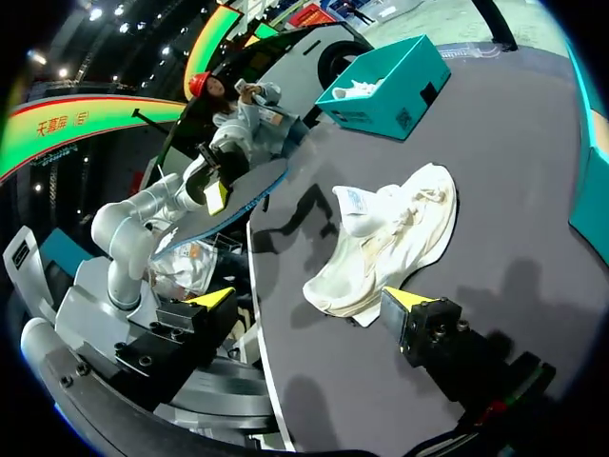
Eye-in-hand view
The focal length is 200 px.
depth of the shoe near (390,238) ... 23.3 cm
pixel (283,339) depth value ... 42.2 cm
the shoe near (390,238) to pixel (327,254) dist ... 23.2 cm
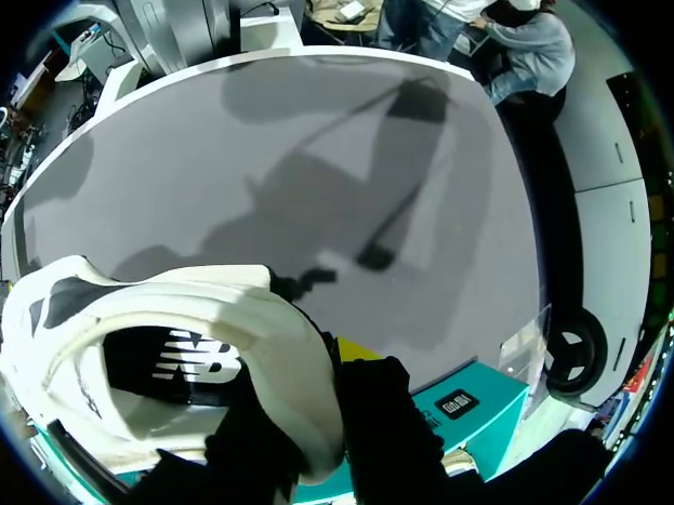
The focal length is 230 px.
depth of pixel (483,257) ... 35.5 cm
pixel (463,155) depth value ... 35.6 cm
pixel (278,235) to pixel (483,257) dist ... 34.7 cm
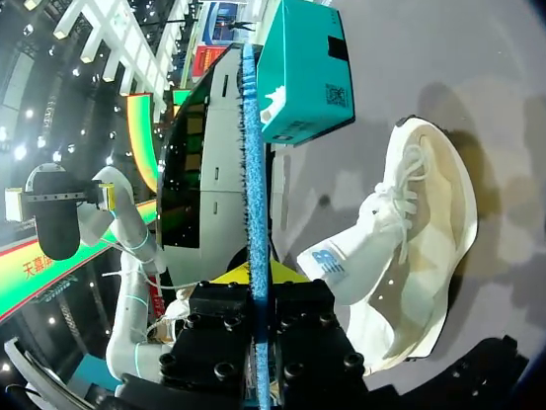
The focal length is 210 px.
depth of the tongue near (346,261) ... 15.1 cm
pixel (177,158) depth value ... 240.8 cm
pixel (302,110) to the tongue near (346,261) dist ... 28.5 cm
